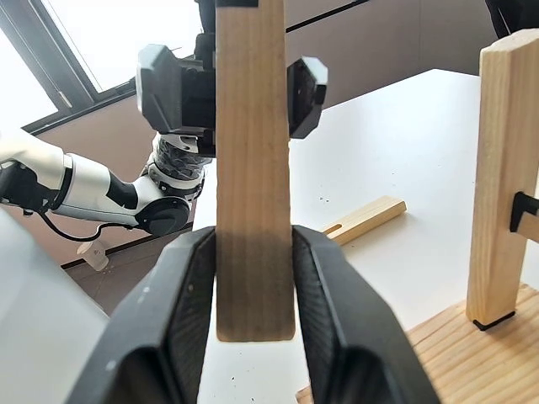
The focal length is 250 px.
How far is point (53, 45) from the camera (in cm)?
108.9
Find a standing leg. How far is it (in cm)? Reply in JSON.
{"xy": [505, 169], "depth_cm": 15.5}
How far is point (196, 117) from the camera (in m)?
0.15
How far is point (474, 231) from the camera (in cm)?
18.4
